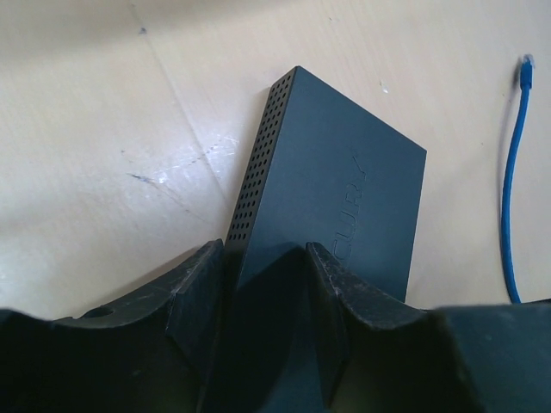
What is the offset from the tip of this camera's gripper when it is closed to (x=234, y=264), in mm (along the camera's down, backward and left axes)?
(6, 10, 12)

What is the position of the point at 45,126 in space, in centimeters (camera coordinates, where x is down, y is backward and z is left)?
(-3.2, -12.5, 8.7)

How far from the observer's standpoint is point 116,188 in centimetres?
13.6

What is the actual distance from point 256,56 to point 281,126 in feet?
0.17

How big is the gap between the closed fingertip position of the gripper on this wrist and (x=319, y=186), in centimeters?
3.8

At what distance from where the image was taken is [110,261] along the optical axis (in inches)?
5.21

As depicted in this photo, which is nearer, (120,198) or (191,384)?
(191,384)

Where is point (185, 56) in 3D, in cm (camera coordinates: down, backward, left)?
(-7.2, -15.5, 4.3)

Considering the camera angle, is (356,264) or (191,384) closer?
(191,384)

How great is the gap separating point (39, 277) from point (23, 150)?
4.6cm

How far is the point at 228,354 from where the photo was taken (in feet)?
0.42

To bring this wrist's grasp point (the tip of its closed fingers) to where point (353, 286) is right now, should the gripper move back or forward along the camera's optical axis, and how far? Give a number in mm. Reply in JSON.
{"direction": "back", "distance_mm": 57}

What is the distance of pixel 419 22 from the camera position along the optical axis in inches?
9.90

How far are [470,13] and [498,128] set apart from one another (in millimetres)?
104

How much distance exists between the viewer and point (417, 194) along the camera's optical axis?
192 millimetres

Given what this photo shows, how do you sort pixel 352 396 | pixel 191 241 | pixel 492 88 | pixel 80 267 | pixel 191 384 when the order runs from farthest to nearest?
1. pixel 492 88
2. pixel 191 241
3. pixel 80 267
4. pixel 191 384
5. pixel 352 396

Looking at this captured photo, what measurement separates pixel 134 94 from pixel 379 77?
0.16m

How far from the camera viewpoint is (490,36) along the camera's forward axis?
0.31 meters

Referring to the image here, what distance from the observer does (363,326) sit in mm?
58

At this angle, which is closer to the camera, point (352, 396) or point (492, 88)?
point (352, 396)

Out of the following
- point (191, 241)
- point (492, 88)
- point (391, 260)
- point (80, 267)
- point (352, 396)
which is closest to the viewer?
point (352, 396)

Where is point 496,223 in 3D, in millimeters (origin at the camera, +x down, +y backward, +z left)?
(10, -283, -185)

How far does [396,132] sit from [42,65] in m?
0.17

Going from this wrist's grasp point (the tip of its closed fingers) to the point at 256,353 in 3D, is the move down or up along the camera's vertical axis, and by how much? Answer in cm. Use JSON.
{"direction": "down", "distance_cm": 4.0}

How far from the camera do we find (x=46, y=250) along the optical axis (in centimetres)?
12.2

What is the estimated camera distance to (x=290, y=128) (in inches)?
5.99

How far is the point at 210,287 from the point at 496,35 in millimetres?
353
